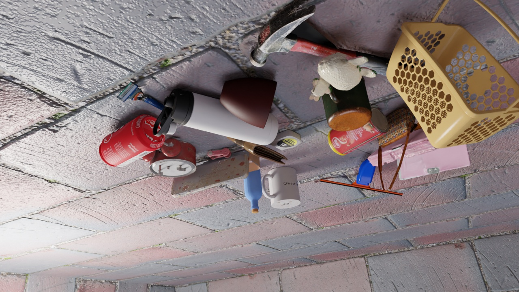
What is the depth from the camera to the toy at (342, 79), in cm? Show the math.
Opposite edges: (309, 98), (376, 75)
Real size across the line of sight ≈ 11.1 cm
Size in pixels = √((376 - 309)² + (98 - 75)²) = 71 px
Focal length ≈ 370 px
Depth = focal length × real size / size in pixels = 370 × 11.1 / 71 = 57.8 cm
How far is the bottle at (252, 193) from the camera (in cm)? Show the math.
Opposite edges: (251, 171), (254, 213)
Real size across the line of sight ≈ 11.4 cm
Size in pixels = √((254 - 251)² + (213 - 171)²) = 42 px
Depth = focal length × real size / size in pixels = 370 × 11.4 / 42 = 100.4 cm
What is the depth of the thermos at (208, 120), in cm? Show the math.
Opposite edges: (158, 116), (278, 127)
Real size across the line of sight ≈ 23.6 cm
Size in pixels = √((278 - 158)² + (127 - 116)²) = 121 px
Depth = focal length × real size / size in pixels = 370 × 23.6 / 121 = 72.2 cm
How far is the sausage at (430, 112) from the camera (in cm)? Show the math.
Opposite edges: (451, 97), (424, 128)
Real size across the line of sight ≈ 9.0 cm
Size in pixels = √((451 - 424)² + (128 - 97)²) = 41 px
Depth = focal length × real size / size in pixels = 370 × 9.0 / 41 = 81.2 cm
